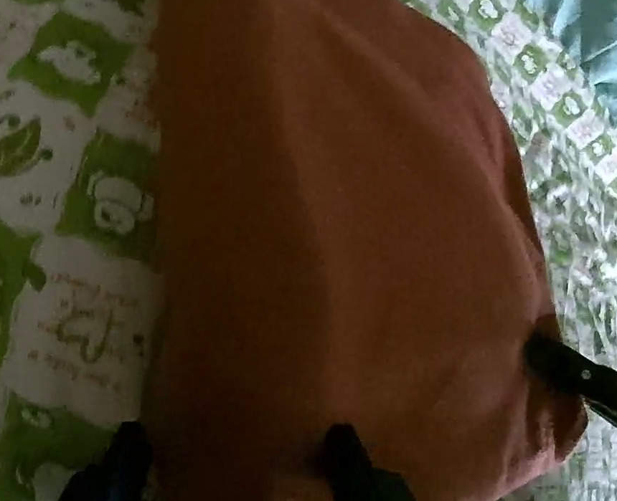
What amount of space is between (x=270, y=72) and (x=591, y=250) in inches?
16.93

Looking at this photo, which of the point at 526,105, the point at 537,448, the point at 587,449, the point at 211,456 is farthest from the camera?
the point at 526,105

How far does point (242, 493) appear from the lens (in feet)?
0.31

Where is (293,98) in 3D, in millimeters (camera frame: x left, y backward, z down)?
(3, -135, -48)

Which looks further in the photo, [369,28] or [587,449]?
[587,449]

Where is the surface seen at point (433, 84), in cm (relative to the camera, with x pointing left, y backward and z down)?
(-7.0, -22.4, -9.2)

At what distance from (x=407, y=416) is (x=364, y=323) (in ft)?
0.13

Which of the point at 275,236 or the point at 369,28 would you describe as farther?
the point at 369,28

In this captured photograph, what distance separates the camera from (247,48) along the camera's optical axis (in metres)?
0.13

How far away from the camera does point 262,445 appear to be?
3.95 inches

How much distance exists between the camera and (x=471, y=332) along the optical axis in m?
0.17

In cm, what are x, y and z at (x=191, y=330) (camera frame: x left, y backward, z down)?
(2.9, -10.7, 2.0)

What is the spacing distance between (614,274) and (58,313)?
1.858 ft

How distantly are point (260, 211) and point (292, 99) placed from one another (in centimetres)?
4.2

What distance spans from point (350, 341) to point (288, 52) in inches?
3.78

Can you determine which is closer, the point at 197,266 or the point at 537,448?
the point at 197,266

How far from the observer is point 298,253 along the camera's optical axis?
0.380ft

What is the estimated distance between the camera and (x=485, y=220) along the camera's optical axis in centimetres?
19.6

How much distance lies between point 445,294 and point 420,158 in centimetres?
5.7

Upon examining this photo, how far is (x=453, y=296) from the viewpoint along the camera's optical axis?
0.17m

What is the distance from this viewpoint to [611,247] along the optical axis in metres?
0.46

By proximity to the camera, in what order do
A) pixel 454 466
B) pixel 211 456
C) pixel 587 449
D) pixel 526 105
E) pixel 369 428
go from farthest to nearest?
pixel 526 105 → pixel 587 449 → pixel 454 466 → pixel 369 428 → pixel 211 456

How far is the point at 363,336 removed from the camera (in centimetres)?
13.3
